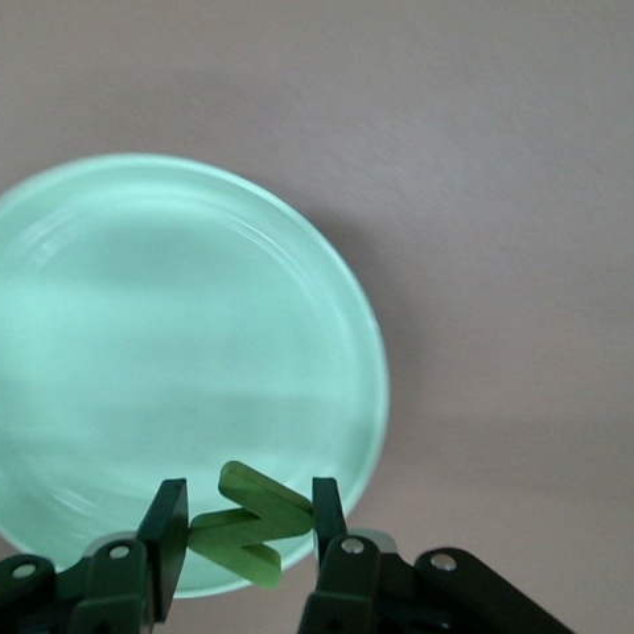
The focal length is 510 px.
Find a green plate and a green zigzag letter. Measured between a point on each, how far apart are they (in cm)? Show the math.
Green plate: at (139, 322), depth ≈ 23.1 cm
Green zigzag letter: at (230, 538), depth ≈ 15.5 cm
Offset in the image plane ≈ 8.1 cm
Depth offset = 23.1 - 15.5 = 7.6 cm
Distance = √(offset in the image plane² + depth offset²) = √(8.1² + 7.6²) = 11.1 cm
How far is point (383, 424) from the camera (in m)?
0.221
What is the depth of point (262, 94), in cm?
21.2
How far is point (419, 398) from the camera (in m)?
0.237
